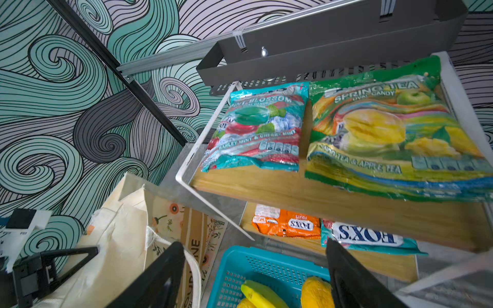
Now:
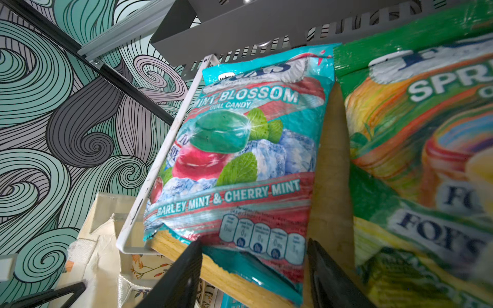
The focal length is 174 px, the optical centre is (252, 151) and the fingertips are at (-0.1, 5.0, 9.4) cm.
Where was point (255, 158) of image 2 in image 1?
[273, 124]
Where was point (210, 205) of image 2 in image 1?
[252, 140]
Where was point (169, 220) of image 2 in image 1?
[227, 149]
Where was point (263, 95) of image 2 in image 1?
[274, 99]
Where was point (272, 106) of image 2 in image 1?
[279, 103]
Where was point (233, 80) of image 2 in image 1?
[254, 95]
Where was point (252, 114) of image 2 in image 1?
[269, 106]
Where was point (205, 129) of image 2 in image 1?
[244, 115]
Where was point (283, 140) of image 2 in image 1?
[286, 115]
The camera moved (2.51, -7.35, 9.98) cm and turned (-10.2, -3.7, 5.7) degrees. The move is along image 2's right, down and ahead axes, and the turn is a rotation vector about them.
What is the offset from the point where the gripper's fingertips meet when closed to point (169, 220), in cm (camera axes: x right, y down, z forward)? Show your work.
In image 1: (227, 149)
Lens distortion: small
With the camera's turn undone = (227, 149) rotated by (10.2, 3.7, -5.7) degrees = (236, 120)
Disparity in y = 120 - 220 = -100 px
Pixels from centre = 120 - 151 = -31 px
Depth = (focal length · move down - pixels from centre · move ahead) / disparity = (174 · (-7.35) - (-31) · 9.98) / (-100) = (-1278.9 - (-309.38)) / (-100) = -969.52 / (-100) = 9.7 cm
Right of the camera ≈ -4.7 cm
Down from the camera ≈ 3.6 cm
From the fingertips = (right, down, depth) - fingertips = (-4.7, 3.6, 9.7) - (-0.1, 5.0, 9.4) = (-4.6, -1.4, 0.3) cm
Between the fingers? maybe
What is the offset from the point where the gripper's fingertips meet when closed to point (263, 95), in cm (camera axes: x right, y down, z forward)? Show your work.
In image 1: (274, 99)
Lens distortion: small, but non-square pixels can throw off triangulation
Depth ≈ 12.5 cm
Right of the camera ≈ 0.8 cm
Down from the camera ≈ -3.8 cm
From the fingertips = (right, down, depth) - fingertips = (0.8, -3.8, 12.5) - (-0.1, 5.0, 9.4) = (0.9, -8.8, 3.1) cm
Between the fingers? no
